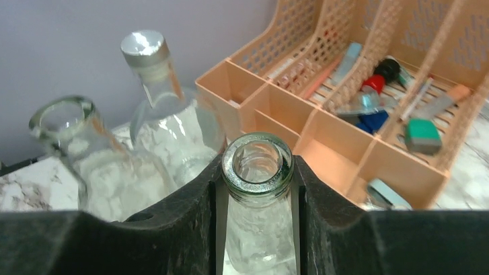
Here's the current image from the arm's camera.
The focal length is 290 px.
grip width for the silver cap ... 0.031 meters.
